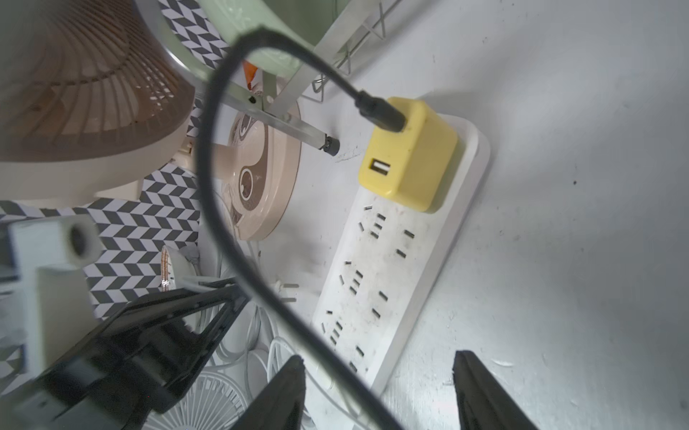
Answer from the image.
**Question:** open gripper how much for the yellow adapter? Roughly is fine. Reply in plain English.
**Answer:** I'd say 4 centimetres.

**Question:** Please estimate how far the power strip at (393,248) lies from the yellow adapter at (403,167). Roughly is fine. Reply in plain English.
**Answer:** Roughly 6 centimetres in a straight line.

**Question:** the depth at the power strip? Roughly is fine. Reply in plain English.
**Answer:** 15 centimetres from the camera.

